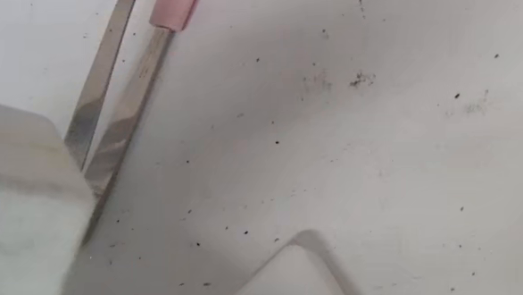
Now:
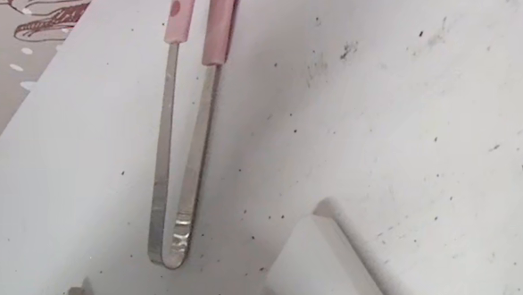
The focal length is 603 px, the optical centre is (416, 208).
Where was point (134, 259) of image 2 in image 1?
out of view
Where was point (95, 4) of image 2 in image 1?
out of view
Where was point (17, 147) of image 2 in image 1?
out of view
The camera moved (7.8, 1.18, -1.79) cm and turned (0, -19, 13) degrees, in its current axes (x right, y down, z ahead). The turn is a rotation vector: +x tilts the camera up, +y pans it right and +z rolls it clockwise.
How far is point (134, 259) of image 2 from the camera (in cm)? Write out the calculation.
In image 1: out of view, so can't triangulate
Depth ≈ 37.4 cm
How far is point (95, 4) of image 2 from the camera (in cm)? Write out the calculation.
In image 1: out of view, so can't triangulate
Depth ≈ 51.5 cm
